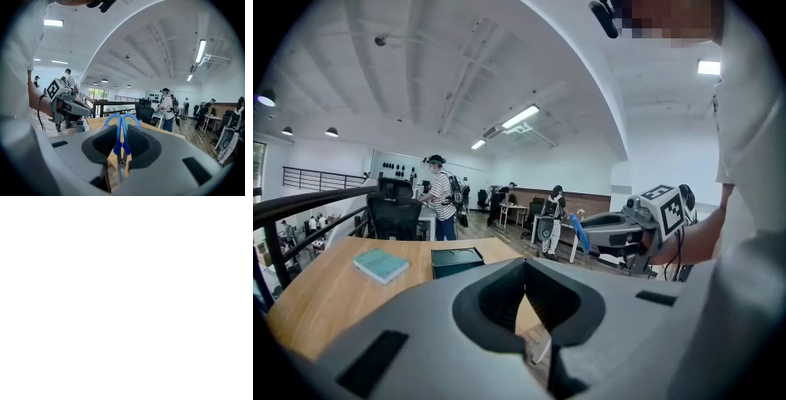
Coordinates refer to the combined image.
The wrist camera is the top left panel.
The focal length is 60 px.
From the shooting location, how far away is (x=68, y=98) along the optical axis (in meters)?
0.185

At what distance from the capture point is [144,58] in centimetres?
296.7

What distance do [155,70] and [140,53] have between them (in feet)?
7.608

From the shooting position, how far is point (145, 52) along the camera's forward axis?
8.203 feet

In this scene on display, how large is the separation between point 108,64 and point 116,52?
1563 millimetres

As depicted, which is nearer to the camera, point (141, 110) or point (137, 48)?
point (141, 110)

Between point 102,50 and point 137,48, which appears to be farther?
point 137,48

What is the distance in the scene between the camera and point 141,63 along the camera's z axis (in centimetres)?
368.8

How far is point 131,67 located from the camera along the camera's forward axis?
171.93 inches

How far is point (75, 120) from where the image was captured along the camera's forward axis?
192 millimetres

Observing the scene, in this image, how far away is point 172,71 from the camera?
10.826ft

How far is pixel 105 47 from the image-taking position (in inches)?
37.87

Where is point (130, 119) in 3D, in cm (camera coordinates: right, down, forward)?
(16.4, 42.1, 104.1)

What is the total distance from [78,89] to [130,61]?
13.915 ft

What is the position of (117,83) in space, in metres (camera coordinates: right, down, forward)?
(-0.545, -1.783, 7.226)

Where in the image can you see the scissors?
(122, 131)

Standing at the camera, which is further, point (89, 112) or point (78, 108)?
point (89, 112)

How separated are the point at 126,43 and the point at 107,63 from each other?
2295 mm
